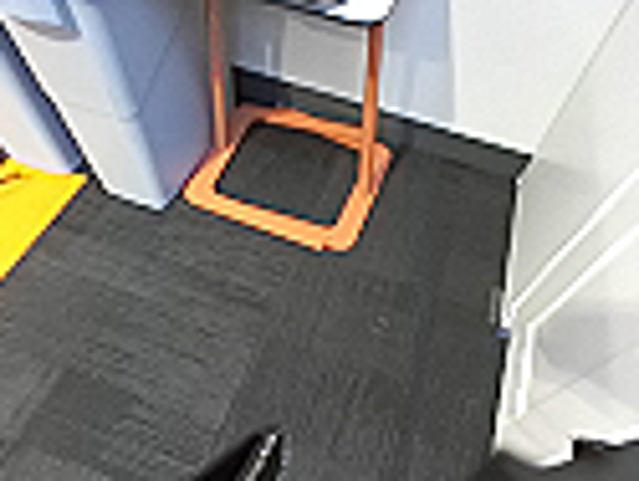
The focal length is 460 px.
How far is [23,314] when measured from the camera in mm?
1055

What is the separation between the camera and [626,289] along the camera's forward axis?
656 millimetres

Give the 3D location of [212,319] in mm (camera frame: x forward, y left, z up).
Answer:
(1099, 254, -189)

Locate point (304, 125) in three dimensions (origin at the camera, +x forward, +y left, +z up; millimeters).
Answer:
(1515, 48, 376)

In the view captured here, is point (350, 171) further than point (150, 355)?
Yes

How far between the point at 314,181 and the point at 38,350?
809 millimetres

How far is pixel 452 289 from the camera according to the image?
3.941 feet

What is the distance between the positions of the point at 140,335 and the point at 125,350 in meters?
0.045

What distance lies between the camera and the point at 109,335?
1.051 meters

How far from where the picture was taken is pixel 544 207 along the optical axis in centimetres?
112.2

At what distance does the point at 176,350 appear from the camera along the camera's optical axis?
1.049 meters

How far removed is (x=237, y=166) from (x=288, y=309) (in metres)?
0.479

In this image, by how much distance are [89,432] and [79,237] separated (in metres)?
0.485

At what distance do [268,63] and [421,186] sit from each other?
60.9 cm

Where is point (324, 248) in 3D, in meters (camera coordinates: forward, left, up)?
(1.234, -0.015, -0.021)

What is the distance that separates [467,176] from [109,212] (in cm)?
106.2

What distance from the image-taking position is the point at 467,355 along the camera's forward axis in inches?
43.49

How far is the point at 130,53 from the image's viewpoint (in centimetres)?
88.3

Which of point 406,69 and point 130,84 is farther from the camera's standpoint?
point 406,69

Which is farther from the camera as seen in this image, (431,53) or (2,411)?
(431,53)

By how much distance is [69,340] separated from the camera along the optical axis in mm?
1031
